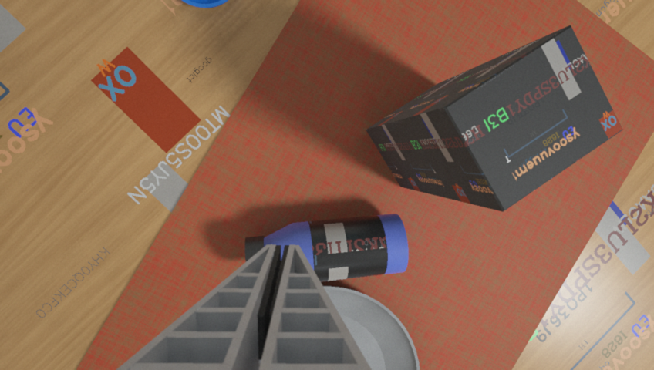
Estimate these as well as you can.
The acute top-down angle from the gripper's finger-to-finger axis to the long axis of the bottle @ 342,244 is 5°.
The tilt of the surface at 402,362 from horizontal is 25°.
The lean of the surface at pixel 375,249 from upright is 83°.
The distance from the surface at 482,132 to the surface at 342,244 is 13.1 centimetres.
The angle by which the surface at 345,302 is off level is 24°.
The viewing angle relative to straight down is 9°.
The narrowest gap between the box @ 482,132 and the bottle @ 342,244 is 2.1 centimetres.
